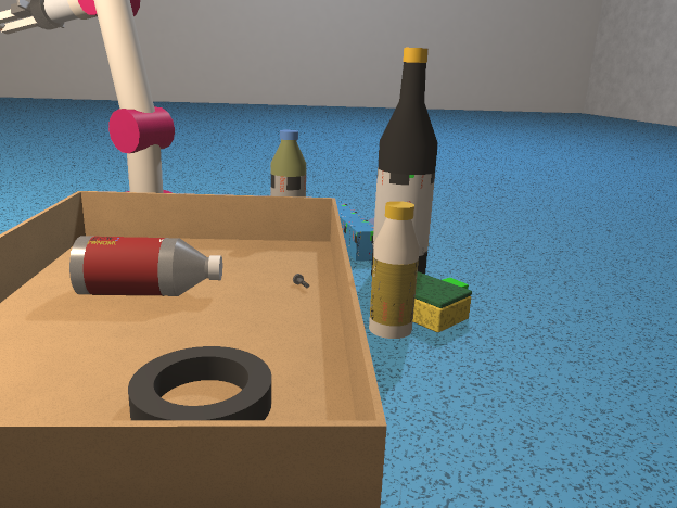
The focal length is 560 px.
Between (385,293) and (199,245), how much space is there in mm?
389

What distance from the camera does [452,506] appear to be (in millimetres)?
375

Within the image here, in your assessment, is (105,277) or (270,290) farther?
(270,290)

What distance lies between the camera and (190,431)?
12.82 inches

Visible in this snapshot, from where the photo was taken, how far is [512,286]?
2.519 feet

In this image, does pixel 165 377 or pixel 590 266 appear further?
pixel 590 266

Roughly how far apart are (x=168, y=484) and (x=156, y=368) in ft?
0.503

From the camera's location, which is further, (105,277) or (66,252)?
(66,252)

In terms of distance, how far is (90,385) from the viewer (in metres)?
0.489

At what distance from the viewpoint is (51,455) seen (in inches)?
12.81

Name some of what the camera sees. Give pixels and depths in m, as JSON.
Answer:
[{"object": "bottle", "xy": [139, 266], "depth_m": 0.639}]

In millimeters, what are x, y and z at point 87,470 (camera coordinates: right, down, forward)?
(-148, 127, 330)

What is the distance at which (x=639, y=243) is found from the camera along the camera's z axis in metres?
0.991

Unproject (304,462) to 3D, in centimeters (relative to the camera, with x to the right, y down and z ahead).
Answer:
(-2.1, 12.6, 33.7)

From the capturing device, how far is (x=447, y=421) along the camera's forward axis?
1.526ft

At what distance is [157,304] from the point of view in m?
0.656

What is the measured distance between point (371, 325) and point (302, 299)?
0.112 m

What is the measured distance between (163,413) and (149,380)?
5.0 centimetres
